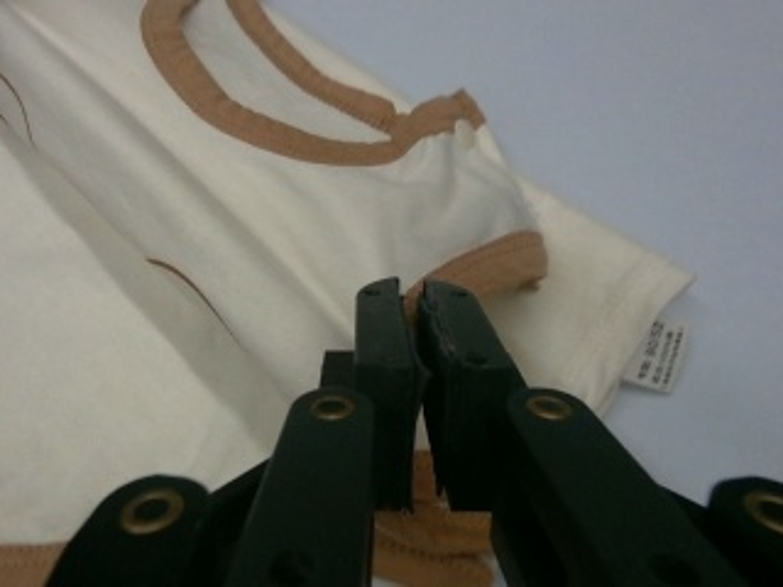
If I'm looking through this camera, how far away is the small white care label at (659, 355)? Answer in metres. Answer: 0.142 m.
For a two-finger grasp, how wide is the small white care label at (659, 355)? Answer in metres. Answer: Best guess: 0.012 m.
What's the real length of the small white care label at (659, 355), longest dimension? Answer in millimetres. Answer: Roughly 20 mm at its longest.
